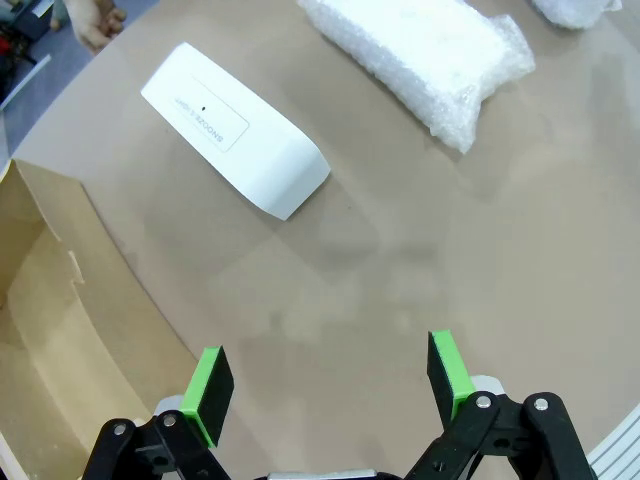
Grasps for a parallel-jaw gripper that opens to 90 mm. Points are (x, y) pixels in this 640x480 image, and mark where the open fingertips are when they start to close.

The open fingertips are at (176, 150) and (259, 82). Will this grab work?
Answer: Yes

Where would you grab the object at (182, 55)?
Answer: [[194, 166], [264, 90]]

